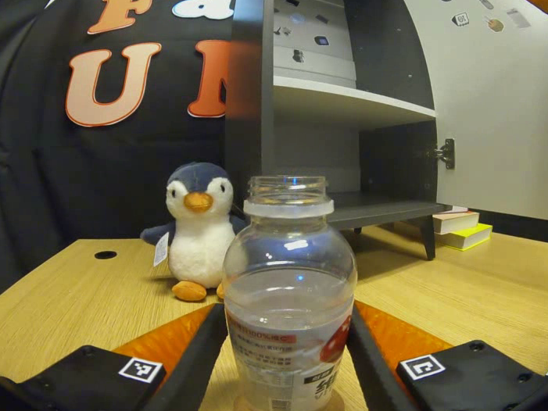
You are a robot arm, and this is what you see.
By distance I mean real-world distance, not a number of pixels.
distance between the spot at pixel x=227, y=21 and the spot at pixel x=192, y=201: 739 millimetres
distance between the spot at pixel x=205, y=285 and the spot at pixel x=337, y=177: 420 millimetres
distance between the spot at pixel x=119, y=163 and the spot at pixel x=256, y=34: 519 millimetres
sensor-to-spot at pixel x=256, y=34 distance: 265 millimetres
farther of the spot at pixel x=307, y=322 and the spot at pixel x=227, y=21: the spot at pixel x=227, y=21
